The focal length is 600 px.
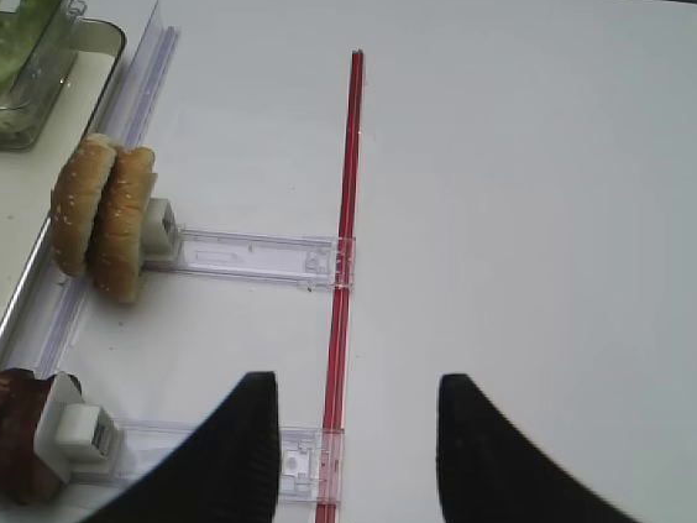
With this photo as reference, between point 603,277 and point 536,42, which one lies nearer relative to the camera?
point 603,277

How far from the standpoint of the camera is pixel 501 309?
39.4cm

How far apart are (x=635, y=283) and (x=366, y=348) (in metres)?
0.195

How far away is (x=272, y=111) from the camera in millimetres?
483

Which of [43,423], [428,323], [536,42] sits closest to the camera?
[43,423]

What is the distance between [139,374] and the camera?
0.351 m

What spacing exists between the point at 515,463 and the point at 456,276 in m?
0.327

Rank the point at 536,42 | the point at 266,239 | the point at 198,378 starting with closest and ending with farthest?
the point at 198,378
the point at 266,239
the point at 536,42

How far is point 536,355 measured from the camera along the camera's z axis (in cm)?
37.7

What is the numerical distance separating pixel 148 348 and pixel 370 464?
14.6cm

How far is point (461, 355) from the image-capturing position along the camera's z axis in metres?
0.373

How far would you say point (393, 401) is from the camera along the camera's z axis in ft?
1.160

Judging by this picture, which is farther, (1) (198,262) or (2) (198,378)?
(1) (198,262)

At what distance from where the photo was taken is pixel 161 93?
484mm

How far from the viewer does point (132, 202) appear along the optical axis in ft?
1.072

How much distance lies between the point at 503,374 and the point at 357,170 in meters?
0.185

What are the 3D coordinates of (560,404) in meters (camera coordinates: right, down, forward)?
(0.126, 0.085, 0.359)

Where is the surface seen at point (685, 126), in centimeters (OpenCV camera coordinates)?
(28.5, -11.4, 50.9)

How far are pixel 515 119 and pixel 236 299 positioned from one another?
0.280 metres

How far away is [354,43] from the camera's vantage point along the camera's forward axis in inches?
21.29

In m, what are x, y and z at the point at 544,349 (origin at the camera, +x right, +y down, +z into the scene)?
(0.124, 0.055, 0.380)

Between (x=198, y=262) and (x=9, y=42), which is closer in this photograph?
(x=198, y=262)

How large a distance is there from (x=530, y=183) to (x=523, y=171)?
13 mm
